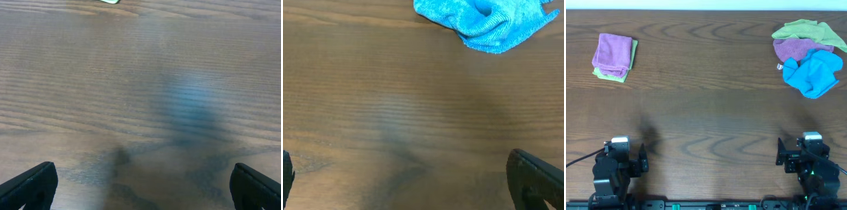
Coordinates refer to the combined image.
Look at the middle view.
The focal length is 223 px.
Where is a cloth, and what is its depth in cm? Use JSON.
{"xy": [488, 5], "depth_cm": 25.1}
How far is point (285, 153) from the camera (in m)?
0.090
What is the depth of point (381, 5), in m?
0.320
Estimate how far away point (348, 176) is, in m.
0.186
